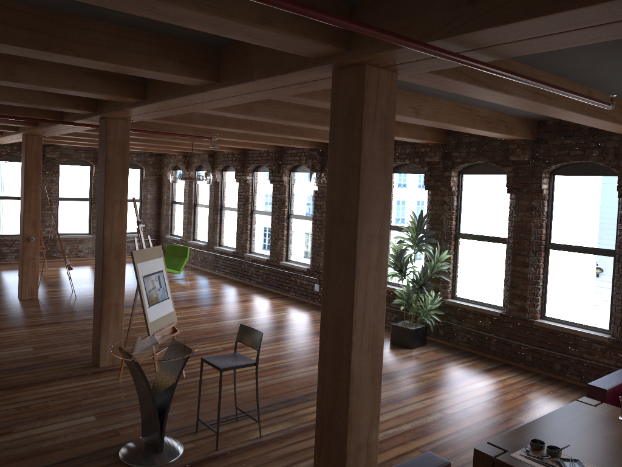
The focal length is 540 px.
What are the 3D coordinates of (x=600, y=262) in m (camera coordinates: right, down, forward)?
(3.67, 0.68, 6.83)

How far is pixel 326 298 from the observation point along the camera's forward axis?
11.1 feet

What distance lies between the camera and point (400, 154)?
9.15 meters

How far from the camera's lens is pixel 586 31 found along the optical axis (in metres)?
2.35

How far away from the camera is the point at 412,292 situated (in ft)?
26.4

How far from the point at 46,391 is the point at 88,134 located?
20.0 feet

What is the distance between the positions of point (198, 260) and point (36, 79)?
1040cm

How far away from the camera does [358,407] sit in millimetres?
3275

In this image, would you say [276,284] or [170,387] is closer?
[170,387]

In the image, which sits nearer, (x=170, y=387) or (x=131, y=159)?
(x=170, y=387)

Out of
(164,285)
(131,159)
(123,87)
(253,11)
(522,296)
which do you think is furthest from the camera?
(131,159)

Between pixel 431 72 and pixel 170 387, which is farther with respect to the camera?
pixel 170 387

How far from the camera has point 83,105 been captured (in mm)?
6350

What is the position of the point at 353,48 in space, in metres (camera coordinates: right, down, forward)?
(0.24, -0.90, 3.04)

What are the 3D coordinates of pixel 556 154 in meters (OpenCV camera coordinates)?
(3.23, -0.71, 7.07)

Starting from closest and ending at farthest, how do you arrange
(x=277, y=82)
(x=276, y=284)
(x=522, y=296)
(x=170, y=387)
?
(x=277, y=82)
(x=170, y=387)
(x=522, y=296)
(x=276, y=284)

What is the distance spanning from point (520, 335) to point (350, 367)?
200 inches

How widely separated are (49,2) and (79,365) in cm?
490

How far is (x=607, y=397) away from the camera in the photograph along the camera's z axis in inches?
198

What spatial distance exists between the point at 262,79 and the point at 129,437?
11.3 ft

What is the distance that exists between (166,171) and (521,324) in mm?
11832

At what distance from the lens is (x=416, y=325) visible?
8.16 metres

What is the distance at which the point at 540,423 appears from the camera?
14.1ft
